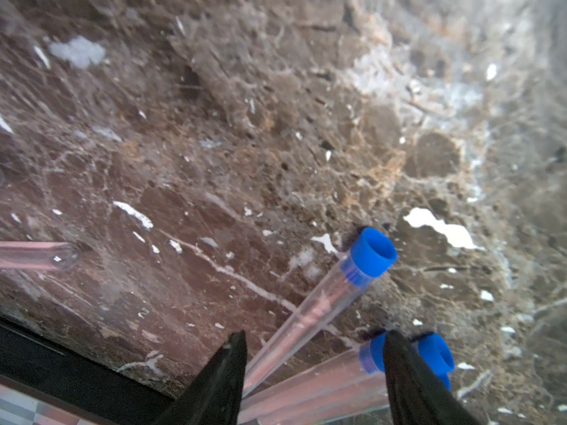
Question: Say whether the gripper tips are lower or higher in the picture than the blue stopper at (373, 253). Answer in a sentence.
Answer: The gripper tips are lower in the picture.

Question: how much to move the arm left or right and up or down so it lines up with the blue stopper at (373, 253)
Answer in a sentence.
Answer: It needs 0.023 m right and 0.033 m up.

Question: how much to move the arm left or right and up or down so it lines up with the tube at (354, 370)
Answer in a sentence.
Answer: It needs 0.025 m right and 0.056 m down.

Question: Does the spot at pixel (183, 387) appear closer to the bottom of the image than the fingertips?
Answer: Yes.

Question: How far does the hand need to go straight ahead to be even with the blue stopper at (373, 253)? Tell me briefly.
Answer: Approx. 0.010 m.

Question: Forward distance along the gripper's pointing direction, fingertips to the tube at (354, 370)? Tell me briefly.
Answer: 0.021 m along the approach axis.

